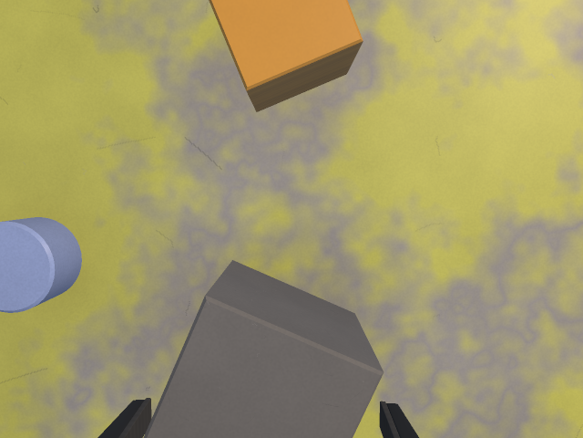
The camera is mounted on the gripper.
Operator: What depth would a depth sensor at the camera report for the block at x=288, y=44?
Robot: That's 11.6 centimeters.
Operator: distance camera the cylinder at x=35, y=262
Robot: The cylinder at x=35, y=262 sits about 13.8 centimeters away.
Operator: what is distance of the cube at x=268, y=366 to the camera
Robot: Around 10.8 centimeters.
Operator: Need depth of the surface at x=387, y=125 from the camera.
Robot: Estimated at 15.4 centimeters.
